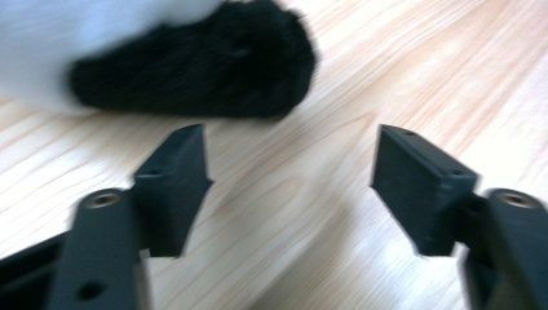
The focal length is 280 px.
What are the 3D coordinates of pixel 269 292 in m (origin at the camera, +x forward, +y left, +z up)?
(0.101, 0.001, -0.050)

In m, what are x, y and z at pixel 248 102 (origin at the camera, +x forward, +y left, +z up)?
(0.115, 0.010, 0.021)

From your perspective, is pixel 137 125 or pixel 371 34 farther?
pixel 371 34

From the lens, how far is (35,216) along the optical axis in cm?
10.7

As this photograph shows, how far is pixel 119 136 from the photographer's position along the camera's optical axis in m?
0.123

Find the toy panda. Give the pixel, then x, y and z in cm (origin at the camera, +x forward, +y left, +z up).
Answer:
(213, 61), at (10.7, 2.3, 3.6)

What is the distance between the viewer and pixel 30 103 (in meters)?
0.128

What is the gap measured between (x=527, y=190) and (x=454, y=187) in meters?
0.088

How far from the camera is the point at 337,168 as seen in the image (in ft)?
0.402

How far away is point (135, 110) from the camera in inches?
4.64

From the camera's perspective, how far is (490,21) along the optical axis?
0.552 feet

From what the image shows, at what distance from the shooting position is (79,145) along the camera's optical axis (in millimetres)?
120

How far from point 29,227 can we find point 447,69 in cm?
20.7

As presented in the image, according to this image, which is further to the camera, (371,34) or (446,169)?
(371,34)

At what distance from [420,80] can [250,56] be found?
9.4 centimetres

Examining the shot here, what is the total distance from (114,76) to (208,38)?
39 millimetres

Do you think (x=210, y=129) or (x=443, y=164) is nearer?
(x=443, y=164)

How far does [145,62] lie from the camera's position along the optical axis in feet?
0.344
